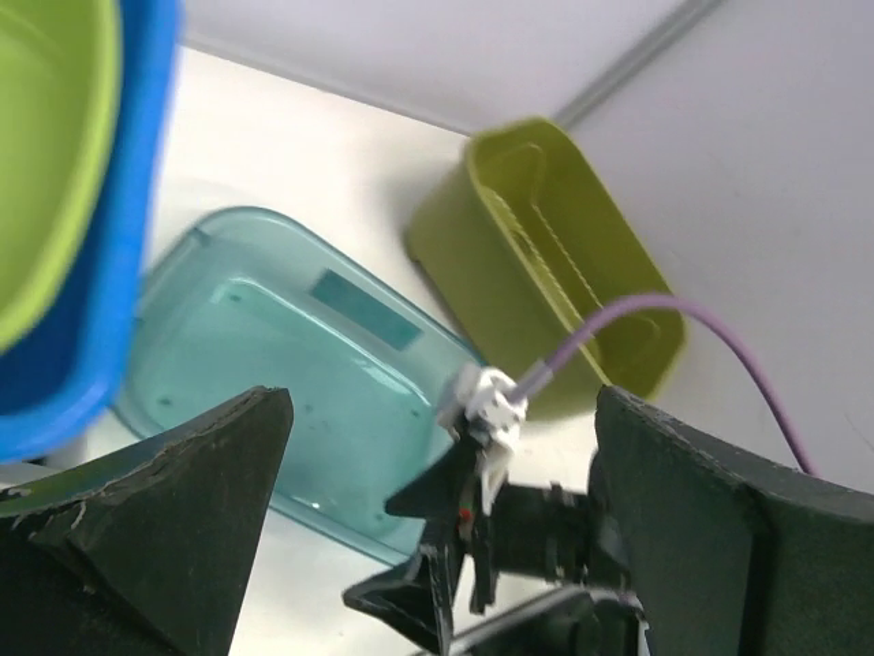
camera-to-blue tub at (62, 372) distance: 0.238 m
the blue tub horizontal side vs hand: left
